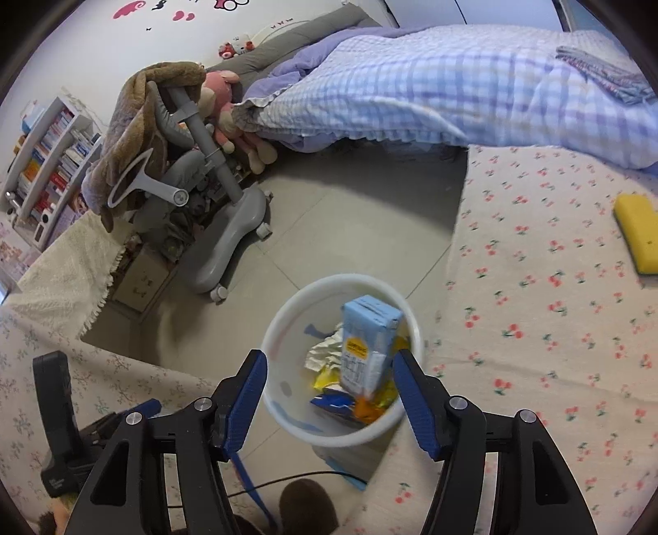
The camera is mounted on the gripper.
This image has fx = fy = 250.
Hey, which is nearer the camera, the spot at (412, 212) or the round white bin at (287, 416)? The round white bin at (287, 416).
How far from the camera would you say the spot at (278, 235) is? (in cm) 98.8 cm.
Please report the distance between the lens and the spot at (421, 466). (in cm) 15.0 cm.
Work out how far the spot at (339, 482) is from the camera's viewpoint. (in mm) 425 mm.
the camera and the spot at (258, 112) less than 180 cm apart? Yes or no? Yes.
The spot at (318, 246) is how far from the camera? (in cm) 82.7 cm.
